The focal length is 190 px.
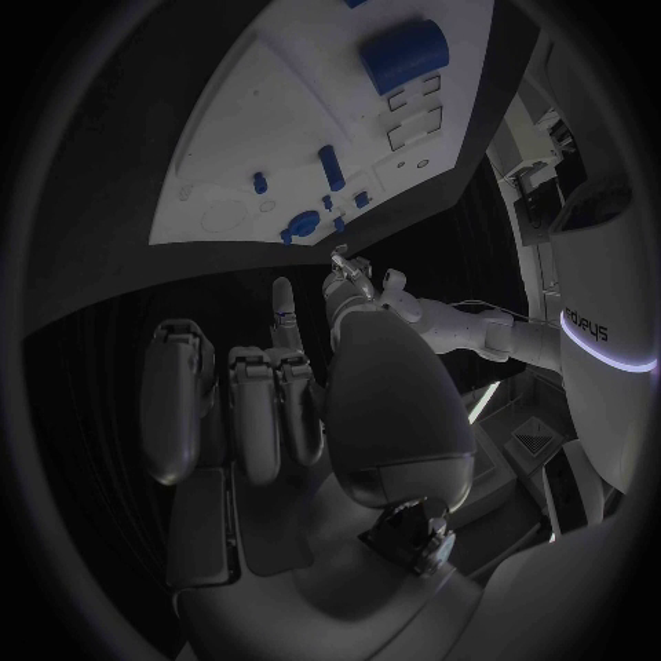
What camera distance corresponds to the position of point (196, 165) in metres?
0.10

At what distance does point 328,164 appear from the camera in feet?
0.51

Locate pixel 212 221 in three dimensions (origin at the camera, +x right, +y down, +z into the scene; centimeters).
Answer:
(-14.8, -11.4, 20.1)

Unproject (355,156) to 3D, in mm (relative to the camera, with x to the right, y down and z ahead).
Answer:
(39, -179, 198)

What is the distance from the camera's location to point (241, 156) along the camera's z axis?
0.401 ft

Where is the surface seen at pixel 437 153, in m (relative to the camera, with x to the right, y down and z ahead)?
(0.179, -0.227, 0.214)

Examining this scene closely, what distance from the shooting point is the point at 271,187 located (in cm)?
18.4

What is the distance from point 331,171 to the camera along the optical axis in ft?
0.51

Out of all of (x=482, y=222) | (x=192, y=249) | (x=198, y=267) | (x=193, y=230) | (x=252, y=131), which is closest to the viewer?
(x=252, y=131)

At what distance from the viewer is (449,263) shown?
42.18 inches

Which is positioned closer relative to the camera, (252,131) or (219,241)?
(252,131)

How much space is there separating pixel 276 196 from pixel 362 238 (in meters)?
0.48

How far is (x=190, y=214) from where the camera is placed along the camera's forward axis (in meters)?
0.17

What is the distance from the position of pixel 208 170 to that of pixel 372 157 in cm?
20.6

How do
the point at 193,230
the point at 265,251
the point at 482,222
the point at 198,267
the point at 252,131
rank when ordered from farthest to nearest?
the point at 482,222, the point at 265,251, the point at 198,267, the point at 193,230, the point at 252,131

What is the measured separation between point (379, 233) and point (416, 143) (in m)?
0.47

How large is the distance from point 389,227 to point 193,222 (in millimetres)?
611

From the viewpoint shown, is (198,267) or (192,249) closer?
(192,249)

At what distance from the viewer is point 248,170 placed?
0.14 metres

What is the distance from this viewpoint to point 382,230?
2.056ft

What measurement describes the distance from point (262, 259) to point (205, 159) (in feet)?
1.07

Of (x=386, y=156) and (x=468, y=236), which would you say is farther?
(x=468, y=236)

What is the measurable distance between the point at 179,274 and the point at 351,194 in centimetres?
33.3
